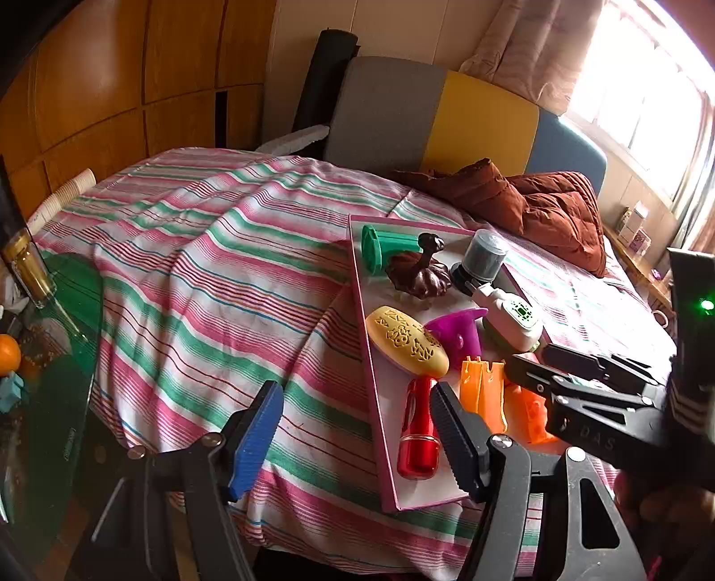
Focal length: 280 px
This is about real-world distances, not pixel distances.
- If I drew a straight line from the spot at pixel column 198, row 112 to the spot at pixel column 524, row 173, how long would it be?
- 125.5 cm
- Camera-to-red cylinder range?
- 15.1 cm
- The spot at pixel column 466, row 526 to the spot at pixel column 224, row 151, how far?
- 78.3 cm
